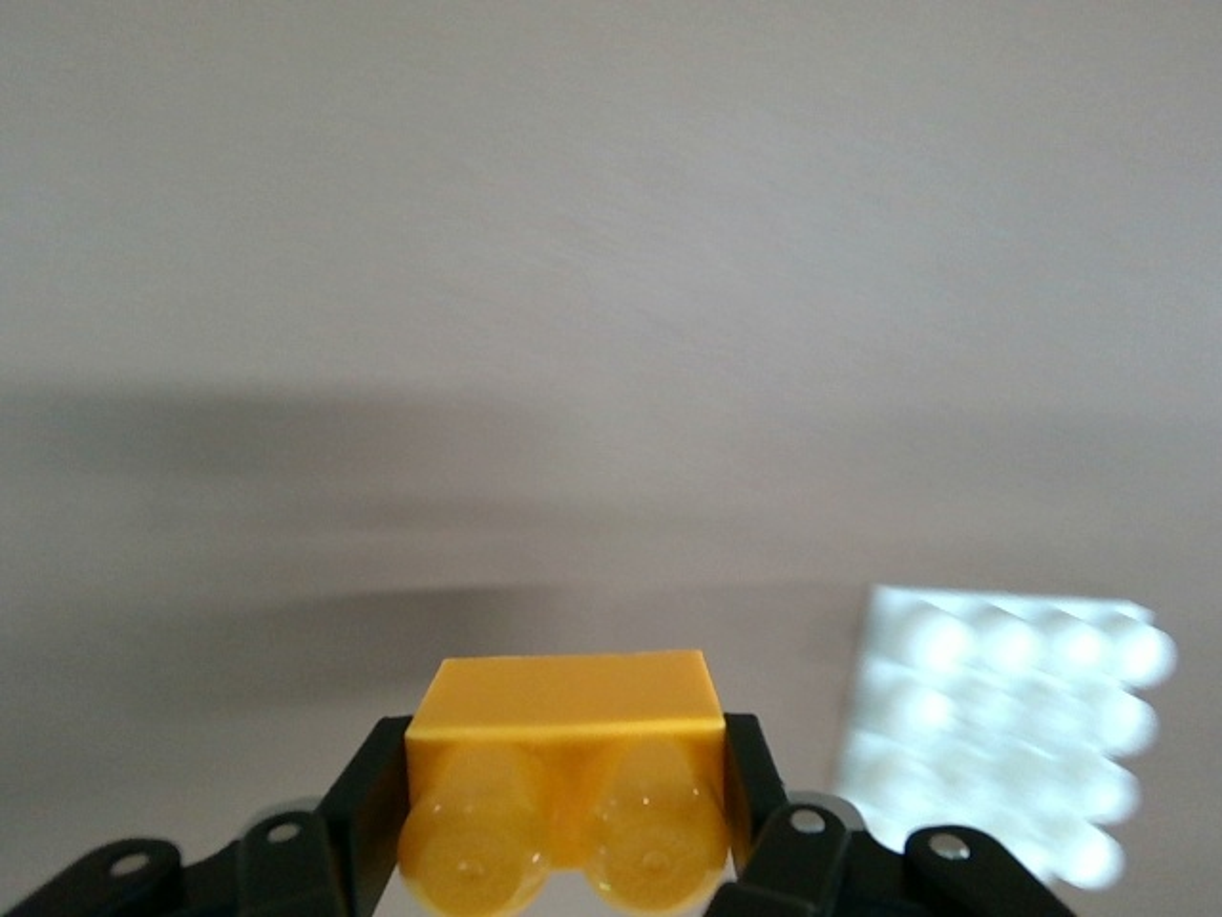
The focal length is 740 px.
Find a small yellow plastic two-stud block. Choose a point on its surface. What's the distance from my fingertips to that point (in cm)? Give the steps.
Where the fingertips would meet: at (570, 746), depth ≈ 16.4 cm
Small yellow plastic two-stud block: at (548, 763), depth ≈ 14.0 cm
Ahead = object depth - fingertip depth = 14.0 - 16.4 = -2.4 cm
Right of the fingertips ≈ -0.3 cm
Down from the fingertips ≈ -0.6 cm
Straight-line distance = sqrt(ahead^2 + right^2 + down^2) = sqrt((-2.4)^2 + (-0.3)^2 + (-0.6)^2) = 2.5 cm
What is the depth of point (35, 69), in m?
0.217
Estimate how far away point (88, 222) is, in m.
0.227
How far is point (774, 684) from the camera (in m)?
0.302
